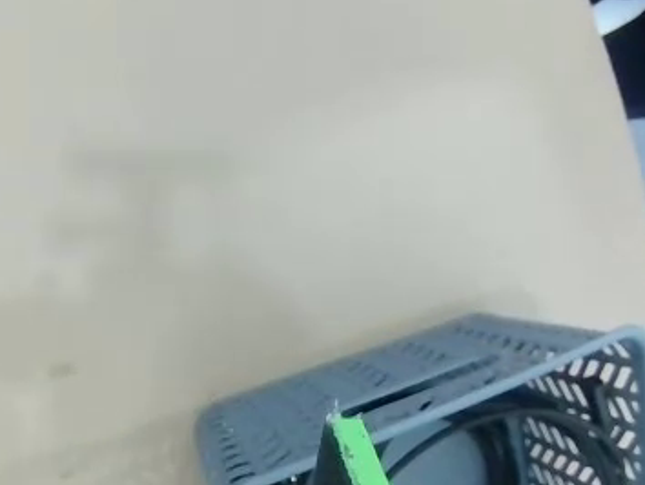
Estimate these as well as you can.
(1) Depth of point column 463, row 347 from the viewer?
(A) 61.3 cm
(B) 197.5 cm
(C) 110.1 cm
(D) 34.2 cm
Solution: D
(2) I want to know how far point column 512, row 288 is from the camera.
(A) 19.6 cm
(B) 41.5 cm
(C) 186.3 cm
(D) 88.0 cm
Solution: B
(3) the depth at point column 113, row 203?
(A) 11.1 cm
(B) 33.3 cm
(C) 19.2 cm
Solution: B
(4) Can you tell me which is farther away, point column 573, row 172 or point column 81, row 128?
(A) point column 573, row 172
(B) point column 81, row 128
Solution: A
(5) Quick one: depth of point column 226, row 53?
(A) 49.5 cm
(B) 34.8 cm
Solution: B
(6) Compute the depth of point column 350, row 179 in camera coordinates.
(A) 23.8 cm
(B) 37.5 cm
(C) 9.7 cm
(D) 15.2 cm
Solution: B
